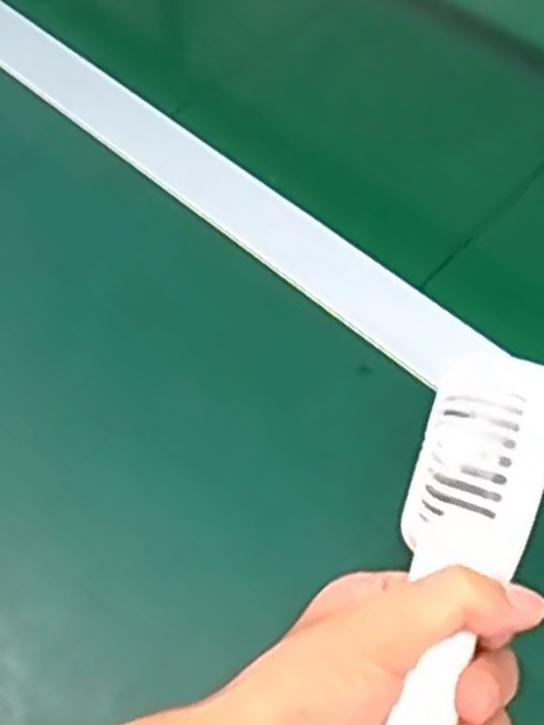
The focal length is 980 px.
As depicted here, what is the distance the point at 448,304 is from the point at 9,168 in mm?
252

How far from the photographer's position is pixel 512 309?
0.519 m

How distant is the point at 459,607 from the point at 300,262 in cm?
15.9

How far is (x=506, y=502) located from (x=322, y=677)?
0.087 metres

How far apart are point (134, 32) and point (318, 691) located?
3.389ft

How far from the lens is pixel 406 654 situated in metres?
0.313

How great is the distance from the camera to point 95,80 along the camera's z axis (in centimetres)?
42.6

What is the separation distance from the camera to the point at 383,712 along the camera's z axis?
311 mm

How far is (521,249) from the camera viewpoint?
509 millimetres

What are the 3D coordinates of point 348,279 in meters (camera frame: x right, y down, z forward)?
(0.032, -0.035, 0.408)

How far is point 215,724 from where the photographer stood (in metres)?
0.309

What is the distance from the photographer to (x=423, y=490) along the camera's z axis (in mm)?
358

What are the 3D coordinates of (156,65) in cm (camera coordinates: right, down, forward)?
(-15.4, -39.7, 127.4)

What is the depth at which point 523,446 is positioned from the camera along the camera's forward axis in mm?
341

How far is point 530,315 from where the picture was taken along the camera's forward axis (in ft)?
1.708

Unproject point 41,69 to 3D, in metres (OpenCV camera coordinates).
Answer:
(-0.103, -0.131, 0.426)
